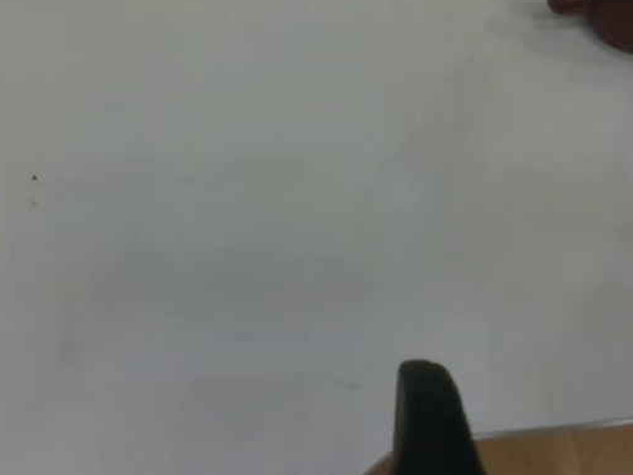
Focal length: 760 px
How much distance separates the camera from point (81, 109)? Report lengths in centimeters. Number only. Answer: 57
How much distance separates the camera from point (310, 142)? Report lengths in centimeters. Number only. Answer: 55
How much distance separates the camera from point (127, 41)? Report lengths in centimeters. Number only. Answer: 60
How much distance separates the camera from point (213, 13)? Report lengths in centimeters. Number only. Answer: 61
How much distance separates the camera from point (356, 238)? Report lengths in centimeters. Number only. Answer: 52
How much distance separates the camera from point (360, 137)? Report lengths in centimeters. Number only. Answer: 56
